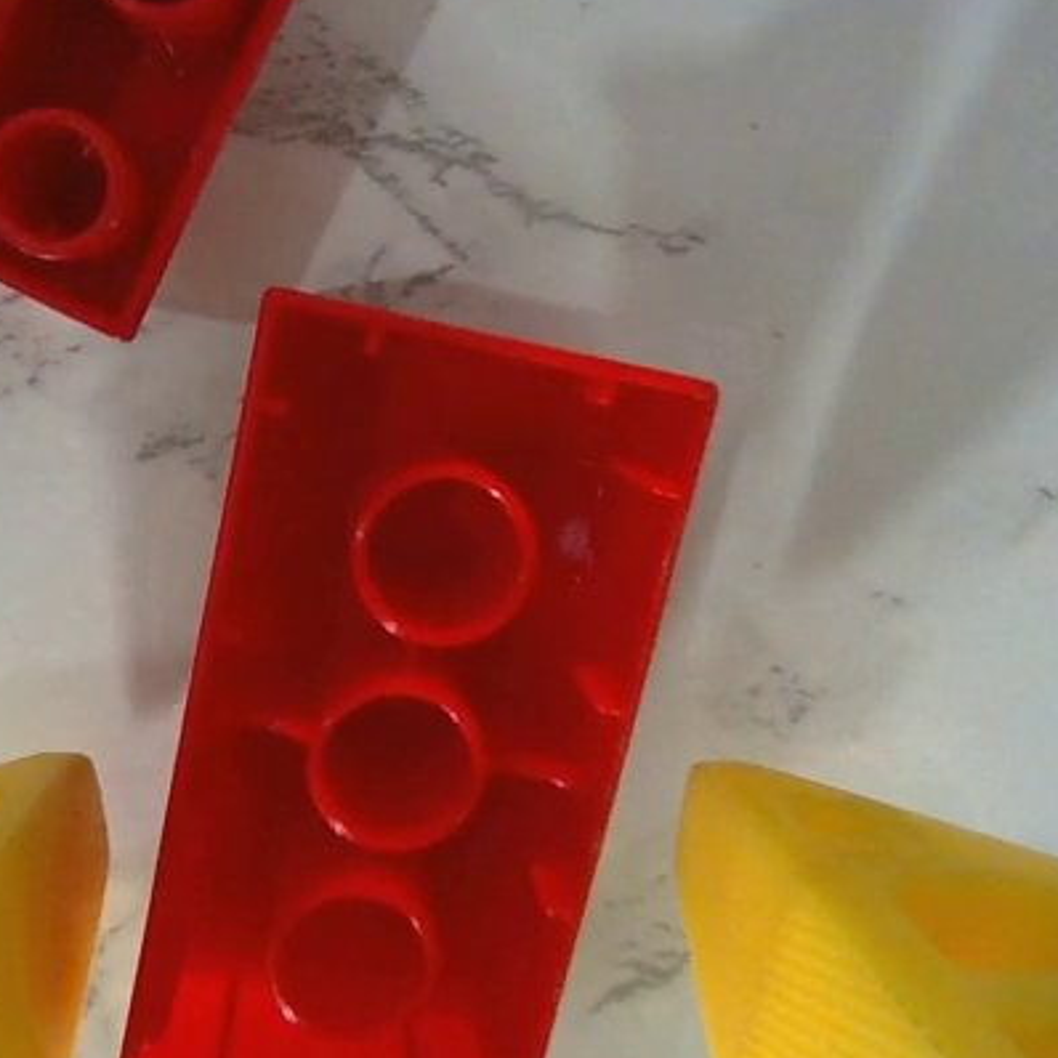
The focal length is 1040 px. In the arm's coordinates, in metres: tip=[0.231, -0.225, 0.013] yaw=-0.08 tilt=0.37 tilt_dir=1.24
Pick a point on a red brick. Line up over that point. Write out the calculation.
Red brick: pixel (426, 732)
Where the gripper would land: (392, 811)
Gap right in the image: about 0.001 m
Gap up in the image: about 0.015 m
Image right, in the arm's axes = (cos(yaw), sin(yaw)) = (cos(-0.08), sin(-0.08)) = (0.997, -0.080)
Image up, in the arm's axes = (-sin(yaw), cos(yaw)) = (0.080, 0.997)
Move = gap right * image right + gap up * image up = 0.001 * (0.997, -0.080) + 0.015 * (0.080, 0.997) = (0.002, 0.015) m
New position = tip + move = (0.231, -0.225) + (0.002, 0.015) = (0.233, -0.210) m
Distance to move = sqrt(0.002^2 + 0.015^2) = 0.015 m
Lined up already (within 0.02 m)? 0.015 < 0.02, so yes
